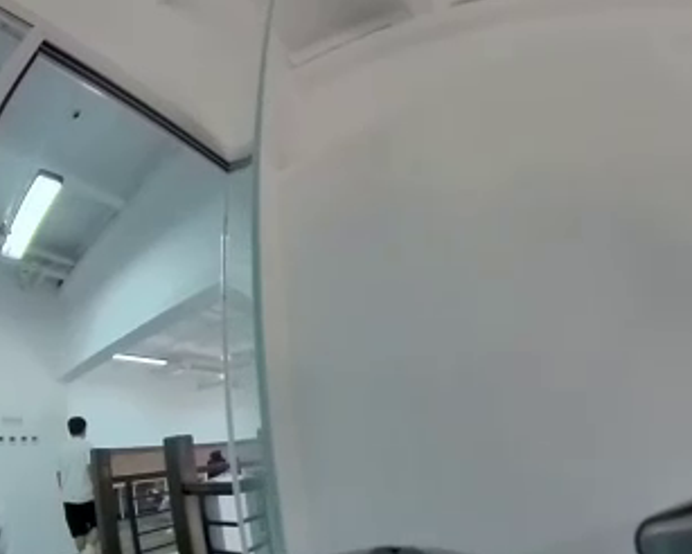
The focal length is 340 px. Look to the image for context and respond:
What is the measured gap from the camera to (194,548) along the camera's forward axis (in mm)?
1399

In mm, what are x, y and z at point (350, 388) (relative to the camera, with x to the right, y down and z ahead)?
(13, 382, 1125)

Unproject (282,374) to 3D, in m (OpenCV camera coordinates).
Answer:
(-0.241, 0.357, 1.220)

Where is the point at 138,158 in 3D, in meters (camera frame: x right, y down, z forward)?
(-1.655, -1.030, 2.629)

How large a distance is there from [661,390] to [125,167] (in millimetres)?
3541

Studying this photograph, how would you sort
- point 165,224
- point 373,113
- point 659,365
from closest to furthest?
point 659,365, point 373,113, point 165,224

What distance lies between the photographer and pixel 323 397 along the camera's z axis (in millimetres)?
1161

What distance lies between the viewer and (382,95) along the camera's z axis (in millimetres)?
1647

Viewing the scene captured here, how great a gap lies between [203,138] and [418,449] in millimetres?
1358

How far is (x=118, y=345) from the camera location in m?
2.422

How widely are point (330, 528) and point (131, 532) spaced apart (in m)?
2.511

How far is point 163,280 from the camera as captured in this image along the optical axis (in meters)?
2.222

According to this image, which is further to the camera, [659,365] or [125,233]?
[125,233]

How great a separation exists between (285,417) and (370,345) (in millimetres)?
411

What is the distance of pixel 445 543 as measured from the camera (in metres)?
0.775

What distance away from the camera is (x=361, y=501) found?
948 mm

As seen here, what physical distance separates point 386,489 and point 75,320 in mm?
3392

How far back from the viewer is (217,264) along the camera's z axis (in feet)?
6.500

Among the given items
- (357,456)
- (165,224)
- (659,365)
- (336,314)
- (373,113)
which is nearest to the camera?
(659,365)

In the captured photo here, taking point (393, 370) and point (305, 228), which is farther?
point (305, 228)

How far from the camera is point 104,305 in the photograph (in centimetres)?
260.0

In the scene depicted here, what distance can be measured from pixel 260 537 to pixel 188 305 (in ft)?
5.148

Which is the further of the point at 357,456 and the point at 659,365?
the point at 357,456
